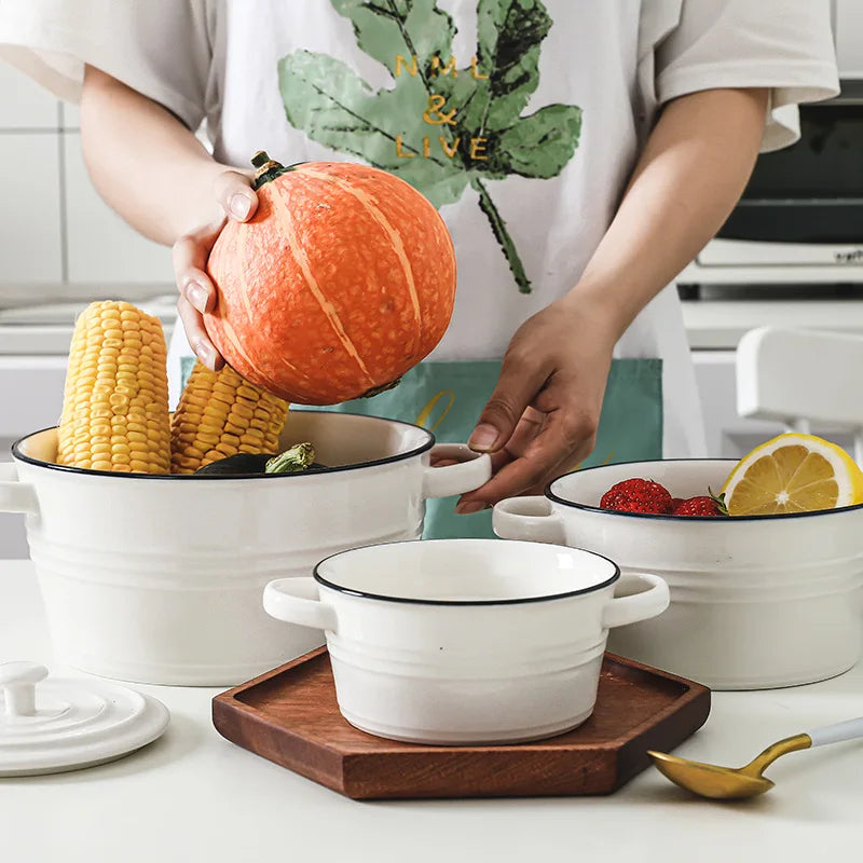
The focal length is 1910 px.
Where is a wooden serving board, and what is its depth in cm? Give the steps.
Location: (415, 772)
Opposite edges: (221, 734), (696, 729)
Apparent size = √((696 − 221)² + (734 − 729)²) = 475 px
Actual size ≈ 19.3 cm
Depth = focal length × actual size ÷ apparent size = 1910 × 19.3 ÷ 475 = 77.6 cm
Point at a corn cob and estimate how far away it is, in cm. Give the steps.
Location: (115, 394)
Opposite edges: (115, 303), (115, 469)
Apparent size = 469 − 303 = 166 px
Actual size ≈ 8.2 cm
Depth = focal length × actual size ÷ apparent size = 1910 × 8.2 ÷ 166 = 94.3 cm
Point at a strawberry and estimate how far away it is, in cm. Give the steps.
Location: (638, 497)
Opposite edges: (602, 496), (670, 498)
Apparent size = √((670 − 602)² + (498 − 496)²) = 68 px
Actual size ≈ 3.2 cm
Depth = focal length × actual size ÷ apparent size = 1910 × 3.2 ÷ 68 = 89.9 cm
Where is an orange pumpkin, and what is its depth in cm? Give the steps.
Location: (331, 283)
Opposite edges: (232, 365), (428, 201)
Apparent size = √((428 − 232)² + (365 − 201)²) = 256 px
Actual size ≈ 12.1 cm
Depth = focal length × actual size ÷ apparent size = 1910 × 12.1 ÷ 256 = 90.3 cm
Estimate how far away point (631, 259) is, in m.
1.241
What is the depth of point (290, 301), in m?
0.888
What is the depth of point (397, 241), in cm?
89.6
